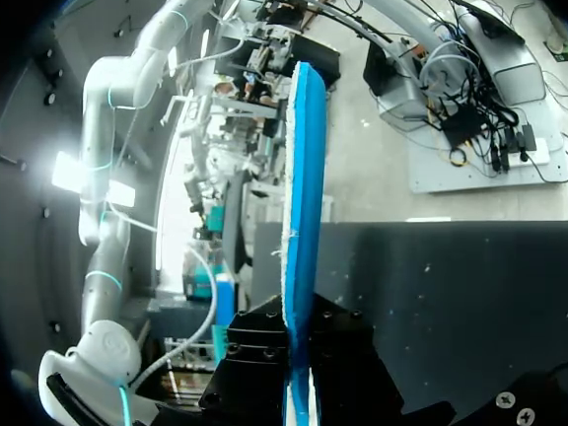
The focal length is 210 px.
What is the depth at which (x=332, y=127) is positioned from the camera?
174.8 cm

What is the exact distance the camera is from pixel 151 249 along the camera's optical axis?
457.0cm

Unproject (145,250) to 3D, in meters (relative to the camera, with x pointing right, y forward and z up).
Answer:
(-3.554, 4.416, -0.923)

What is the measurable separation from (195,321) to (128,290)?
3724 mm

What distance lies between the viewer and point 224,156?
4.562 metres

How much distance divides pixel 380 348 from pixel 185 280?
2028mm

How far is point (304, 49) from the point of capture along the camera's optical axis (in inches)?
62.21

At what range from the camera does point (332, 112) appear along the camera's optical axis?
1773mm

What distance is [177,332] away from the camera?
1.561m

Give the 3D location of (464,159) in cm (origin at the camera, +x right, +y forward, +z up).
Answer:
(71.5, 58.0, 22.6)

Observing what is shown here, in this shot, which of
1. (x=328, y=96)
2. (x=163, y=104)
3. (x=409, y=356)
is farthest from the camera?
(x=163, y=104)

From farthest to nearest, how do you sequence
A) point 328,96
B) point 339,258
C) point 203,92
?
point 328,96, point 203,92, point 339,258

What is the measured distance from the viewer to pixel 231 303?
142.4 centimetres

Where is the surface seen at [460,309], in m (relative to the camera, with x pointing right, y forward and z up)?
(0.144, 0.112, -0.079)

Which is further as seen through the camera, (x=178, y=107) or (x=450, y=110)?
(x=178, y=107)

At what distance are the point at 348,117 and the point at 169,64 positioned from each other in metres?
3.982

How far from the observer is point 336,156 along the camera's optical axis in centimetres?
164.6

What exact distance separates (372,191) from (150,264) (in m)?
5.409

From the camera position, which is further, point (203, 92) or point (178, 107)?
point (178, 107)

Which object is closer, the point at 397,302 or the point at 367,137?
the point at 397,302

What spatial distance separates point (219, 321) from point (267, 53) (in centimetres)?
256.4

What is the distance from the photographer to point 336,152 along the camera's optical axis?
1654 mm

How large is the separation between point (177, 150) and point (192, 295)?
3.916 metres
